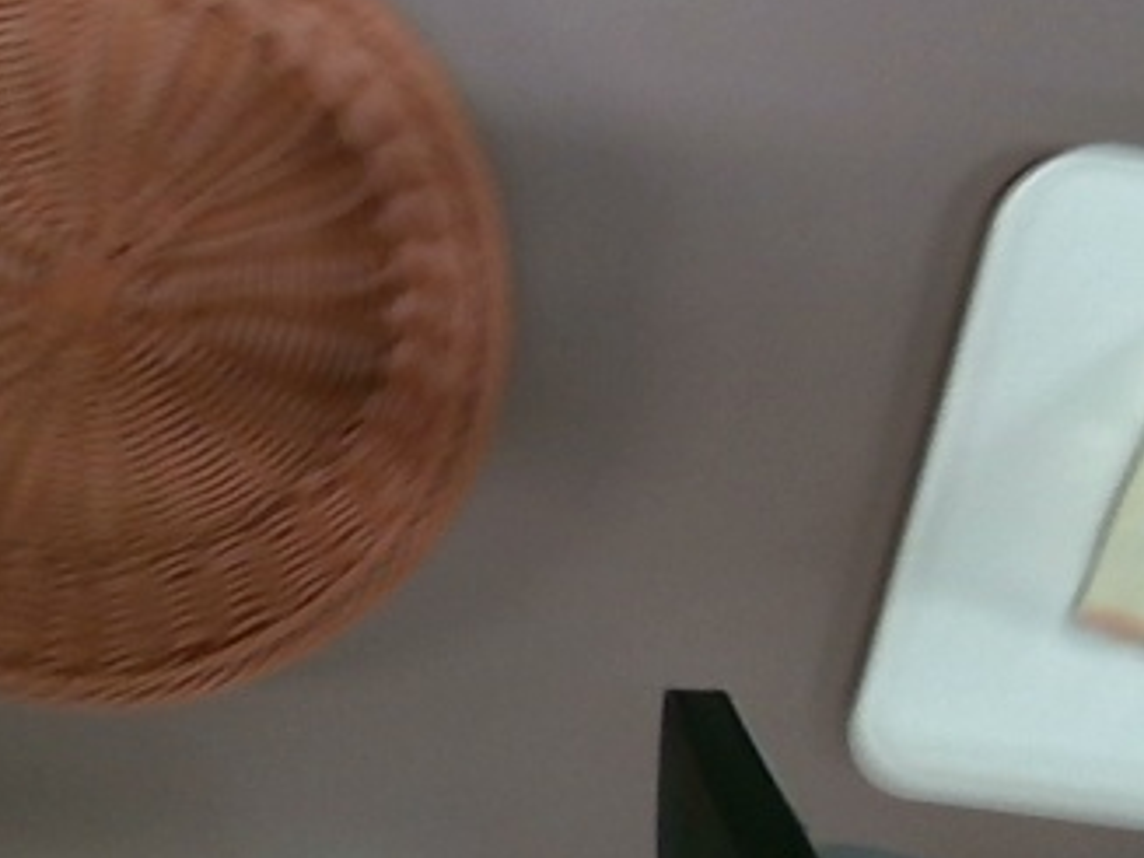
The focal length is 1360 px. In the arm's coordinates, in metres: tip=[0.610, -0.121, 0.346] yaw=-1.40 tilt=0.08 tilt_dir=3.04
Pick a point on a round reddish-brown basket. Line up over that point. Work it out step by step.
Round reddish-brown basket: pixel (71, 299)
Where the gripper would land: (351, 202)
Error right in the image ≈ -0.102 m
Error up in the image ≈ -0.035 m
Image right, in the arm's axes = (cos(yaw), sin(yaw)) = (cos(-1.40), sin(-1.40)) = (0.170, -0.985)
Image up, in the arm's axes = (-sin(yaw), cos(yaw)) = (0.985, 0.170)
Move = error right * image right + error up * image up = -0.102 * (0.170, -0.985) + (-0.035) * (0.985, 0.170) = (-0.052, 0.095) m
Target = tip + move = (0.610, -0.121) + (-0.052, 0.095) = (0.558, -0.026) m
Distance to move = sqrt((-0.052)^2 + 0.095^2) = 0.108 m
Lined up already (within 0.02 m)? 0.108 >= 0.02, so no
